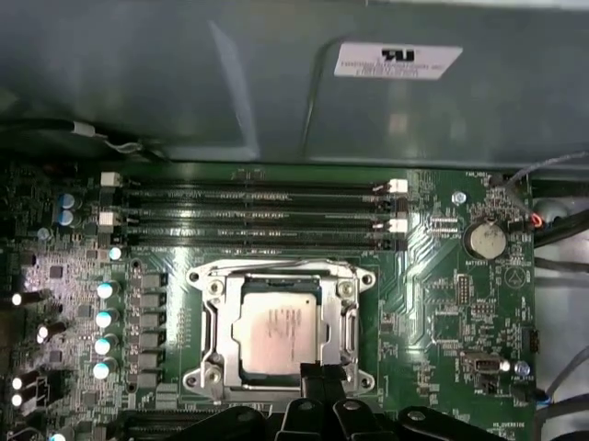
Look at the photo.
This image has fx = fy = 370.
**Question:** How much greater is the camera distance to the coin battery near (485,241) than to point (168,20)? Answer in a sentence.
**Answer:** The difference in camera distance, the coin battery near (485,241) minus point (168,20), is 11.5 cm.

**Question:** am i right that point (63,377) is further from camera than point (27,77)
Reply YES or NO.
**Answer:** YES

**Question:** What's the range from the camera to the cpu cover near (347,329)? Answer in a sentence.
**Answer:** The camera sees the cpu cover near (347,329) at a depth of 19.3 cm.

